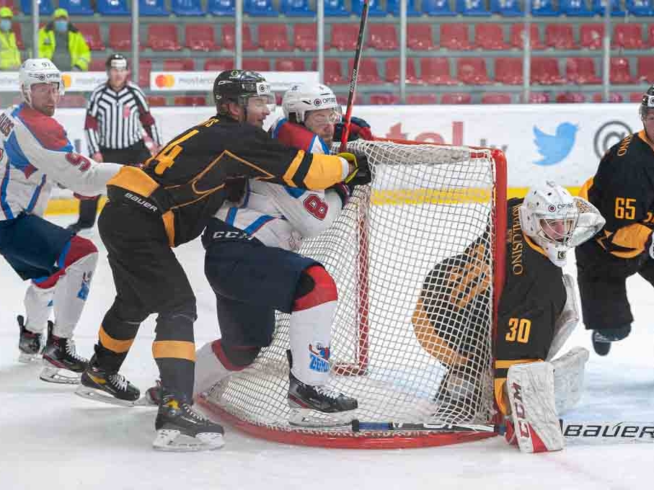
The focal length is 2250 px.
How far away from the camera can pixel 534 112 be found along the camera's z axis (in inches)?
673

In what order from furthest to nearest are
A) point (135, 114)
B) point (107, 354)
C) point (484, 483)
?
point (135, 114) > point (107, 354) > point (484, 483)

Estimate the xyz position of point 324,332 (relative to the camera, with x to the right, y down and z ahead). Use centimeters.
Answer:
(-1, 24, 615)

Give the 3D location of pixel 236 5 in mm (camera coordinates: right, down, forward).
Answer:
(-680, -1794, 16824)

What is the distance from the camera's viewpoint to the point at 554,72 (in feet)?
57.7

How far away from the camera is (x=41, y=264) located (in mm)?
8064

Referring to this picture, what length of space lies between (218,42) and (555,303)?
35.2 ft

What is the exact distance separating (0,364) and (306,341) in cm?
266

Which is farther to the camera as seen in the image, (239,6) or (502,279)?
(239,6)

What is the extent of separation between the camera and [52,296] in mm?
8431

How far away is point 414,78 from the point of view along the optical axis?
17098 millimetres

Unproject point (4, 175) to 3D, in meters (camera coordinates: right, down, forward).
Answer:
(-1.16, -0.25, 8.10)

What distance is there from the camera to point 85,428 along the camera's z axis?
6695 mm

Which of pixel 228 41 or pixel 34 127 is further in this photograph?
pixel 228 41

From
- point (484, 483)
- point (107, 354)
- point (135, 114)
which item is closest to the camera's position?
point (484, 483)

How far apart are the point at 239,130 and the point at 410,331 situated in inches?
44.0

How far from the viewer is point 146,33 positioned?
1685 centimetres

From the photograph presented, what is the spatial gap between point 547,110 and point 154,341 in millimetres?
11123

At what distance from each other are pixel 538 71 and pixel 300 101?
11.1m

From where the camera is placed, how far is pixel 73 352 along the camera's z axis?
26.5 ft

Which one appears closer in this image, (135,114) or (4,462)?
(4,462)

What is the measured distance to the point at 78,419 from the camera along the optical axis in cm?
692

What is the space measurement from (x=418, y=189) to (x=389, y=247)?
0.59 m
